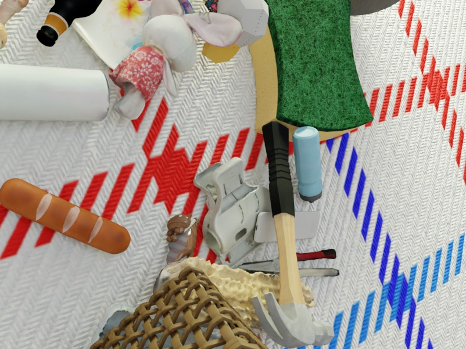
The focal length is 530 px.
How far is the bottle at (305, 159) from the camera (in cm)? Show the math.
Edge pixels: (304, 126), (311, 202)
Real size ≈ 12.0 cm
Size in the image = √((311 - 304)² + (202 - 126)²) = 76 px
Distance = focal length × real size / size in the image = 530 × 12.0 / 76 = 83.7 cm
